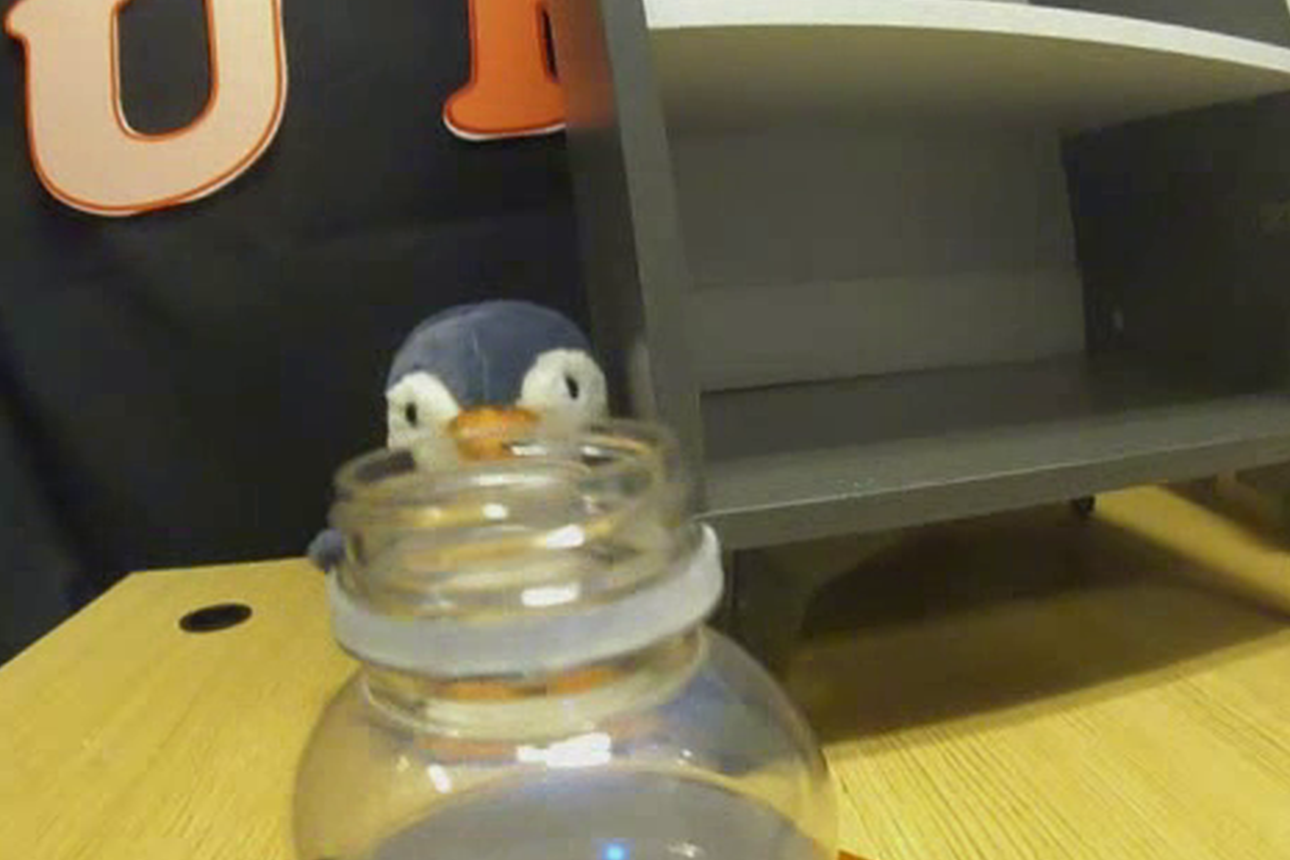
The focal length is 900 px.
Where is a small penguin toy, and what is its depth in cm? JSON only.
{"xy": [492, 373], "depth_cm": 38.6}
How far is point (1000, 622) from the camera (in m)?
0.470
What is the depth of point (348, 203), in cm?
71.8
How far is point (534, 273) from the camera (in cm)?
72.8
